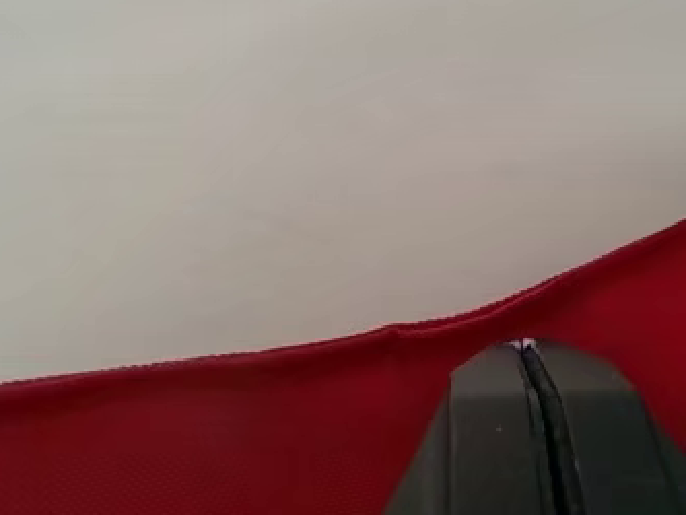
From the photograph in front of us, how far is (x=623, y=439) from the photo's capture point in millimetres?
66

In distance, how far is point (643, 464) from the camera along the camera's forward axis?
63 mm

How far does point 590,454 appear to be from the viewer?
65 mm

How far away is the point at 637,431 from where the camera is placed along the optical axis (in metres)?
0.067

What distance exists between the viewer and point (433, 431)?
0.073m

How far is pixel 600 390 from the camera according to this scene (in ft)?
0.236

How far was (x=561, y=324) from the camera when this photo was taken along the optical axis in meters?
0.110
